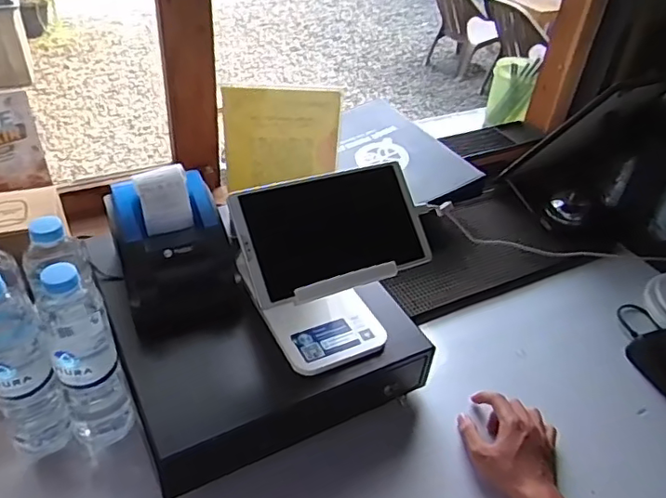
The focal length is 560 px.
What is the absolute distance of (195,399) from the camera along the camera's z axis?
641 millimetres

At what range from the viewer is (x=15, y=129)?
2.743ft

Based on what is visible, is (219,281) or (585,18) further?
(585,18)

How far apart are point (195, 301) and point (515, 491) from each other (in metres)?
0.412

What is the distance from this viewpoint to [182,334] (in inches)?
25.56

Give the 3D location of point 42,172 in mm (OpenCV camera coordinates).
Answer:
(-465, -123, 898)

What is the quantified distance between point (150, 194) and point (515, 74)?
2.868 feet

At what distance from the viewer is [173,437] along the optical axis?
0.629 metres

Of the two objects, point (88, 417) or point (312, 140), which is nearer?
point (88, 417)

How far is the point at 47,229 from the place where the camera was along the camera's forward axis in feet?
1.855

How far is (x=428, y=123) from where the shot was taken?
4.456 ft

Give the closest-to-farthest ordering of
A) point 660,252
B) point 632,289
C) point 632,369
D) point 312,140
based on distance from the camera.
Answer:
point 312,140, point 632,369, point 632,289, point 660,252

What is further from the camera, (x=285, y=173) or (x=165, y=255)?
(x=285, y=173)

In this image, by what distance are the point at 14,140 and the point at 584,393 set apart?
3.024 feet

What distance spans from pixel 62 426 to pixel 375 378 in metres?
0.361

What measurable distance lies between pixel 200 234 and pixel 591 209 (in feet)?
2.374

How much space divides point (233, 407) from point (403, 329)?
221 mm

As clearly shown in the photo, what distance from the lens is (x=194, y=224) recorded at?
670 mm

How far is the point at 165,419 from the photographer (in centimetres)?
63.3

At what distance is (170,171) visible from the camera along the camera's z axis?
0.671 meters

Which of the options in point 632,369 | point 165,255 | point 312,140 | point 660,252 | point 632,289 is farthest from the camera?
point 660,252

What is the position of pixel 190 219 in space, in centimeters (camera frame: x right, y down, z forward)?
(-17.0, -3.5, 66.9)

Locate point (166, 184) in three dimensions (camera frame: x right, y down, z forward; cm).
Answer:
(-19.6, -7.6, 66.2)
